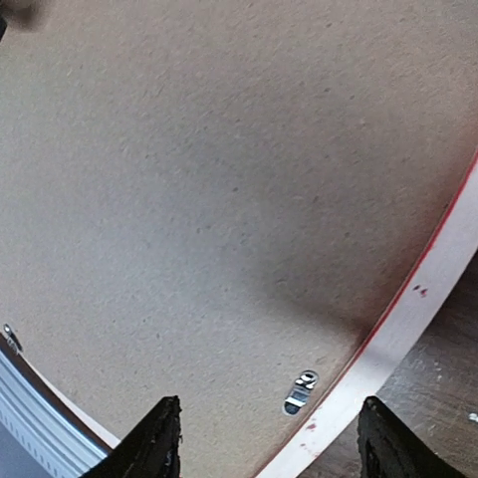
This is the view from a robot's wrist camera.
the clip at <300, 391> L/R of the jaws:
right
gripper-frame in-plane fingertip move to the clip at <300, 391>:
right 14 mm and down 31 mm
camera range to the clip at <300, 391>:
138 mm
